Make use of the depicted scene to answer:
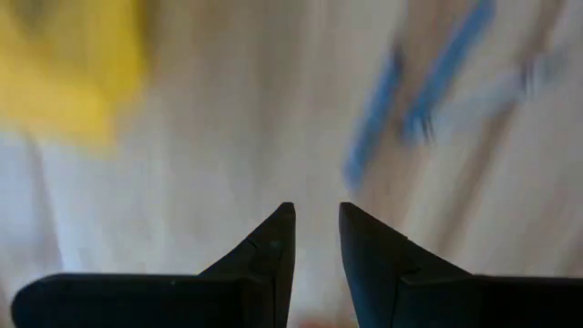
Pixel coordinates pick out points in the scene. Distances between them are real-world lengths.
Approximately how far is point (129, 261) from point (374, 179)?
8.18 inches

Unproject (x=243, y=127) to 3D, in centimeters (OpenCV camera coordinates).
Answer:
(-3.3, -2.6, 19.4)

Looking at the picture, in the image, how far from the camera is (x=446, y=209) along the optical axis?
21.2cm

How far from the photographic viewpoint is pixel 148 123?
196 millimetres

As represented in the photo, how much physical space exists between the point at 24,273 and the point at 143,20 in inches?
9.57

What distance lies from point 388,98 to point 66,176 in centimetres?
23.3

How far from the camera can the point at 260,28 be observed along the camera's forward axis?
171 mm

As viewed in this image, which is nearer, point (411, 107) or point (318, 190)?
point (411, 107)

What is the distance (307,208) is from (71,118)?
17.2cm

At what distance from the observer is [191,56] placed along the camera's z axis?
17.8 centimetres

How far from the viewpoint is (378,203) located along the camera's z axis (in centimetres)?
21.3

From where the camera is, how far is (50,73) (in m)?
0.18

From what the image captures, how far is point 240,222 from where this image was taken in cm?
22.4

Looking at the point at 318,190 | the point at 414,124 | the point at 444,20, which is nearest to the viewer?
the point at 444,20

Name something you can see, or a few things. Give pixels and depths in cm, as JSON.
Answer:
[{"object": "grey-blue group", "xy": [428, 91], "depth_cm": 18.1}]

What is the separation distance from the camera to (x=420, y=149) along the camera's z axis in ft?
0.64

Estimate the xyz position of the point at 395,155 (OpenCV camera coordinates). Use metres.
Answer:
(0.069, -0.007, 0.198)

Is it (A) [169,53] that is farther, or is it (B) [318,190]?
(B) [318,190]
